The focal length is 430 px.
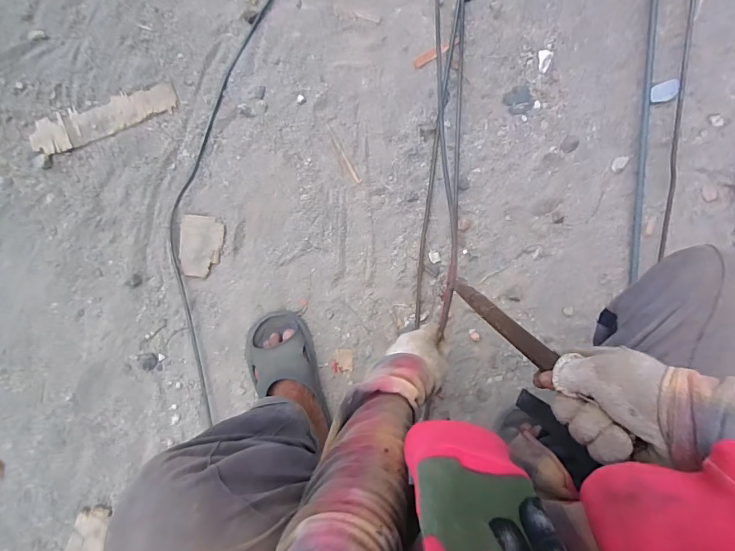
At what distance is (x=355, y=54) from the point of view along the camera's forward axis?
27.28 inches

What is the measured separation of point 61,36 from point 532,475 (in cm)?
93.0

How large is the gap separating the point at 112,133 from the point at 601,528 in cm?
81.8

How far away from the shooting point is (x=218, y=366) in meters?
0.71

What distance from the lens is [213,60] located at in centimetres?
70.7

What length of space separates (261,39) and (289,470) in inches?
26.11

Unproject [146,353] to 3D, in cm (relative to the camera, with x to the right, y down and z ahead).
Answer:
(-37.1, 13.0, 70.1)

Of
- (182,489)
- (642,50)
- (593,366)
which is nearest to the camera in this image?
(182,489)

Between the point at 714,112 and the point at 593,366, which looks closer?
the point at 593,366

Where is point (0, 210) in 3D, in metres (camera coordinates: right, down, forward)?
(-0.616, -0.109, 0.697)

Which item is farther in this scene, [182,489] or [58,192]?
[58,192]

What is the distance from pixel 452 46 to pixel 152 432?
80.0 centimetres

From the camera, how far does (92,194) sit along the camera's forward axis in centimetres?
70.6

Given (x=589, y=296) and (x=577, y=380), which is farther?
(x=589, y=296)

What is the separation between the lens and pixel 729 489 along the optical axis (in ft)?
0.75

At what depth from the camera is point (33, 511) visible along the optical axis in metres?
0.68

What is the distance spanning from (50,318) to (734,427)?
34.13 inches

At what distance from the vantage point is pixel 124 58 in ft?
2.30

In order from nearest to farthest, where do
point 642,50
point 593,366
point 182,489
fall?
1. point 182,489
2. point 593,366
3. point 642,50

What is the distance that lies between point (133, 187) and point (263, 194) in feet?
0.73

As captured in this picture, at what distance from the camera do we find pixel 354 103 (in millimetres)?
696

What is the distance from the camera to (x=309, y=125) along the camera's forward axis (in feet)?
2.29

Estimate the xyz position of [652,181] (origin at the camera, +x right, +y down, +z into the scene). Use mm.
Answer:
(445, -146, 681)
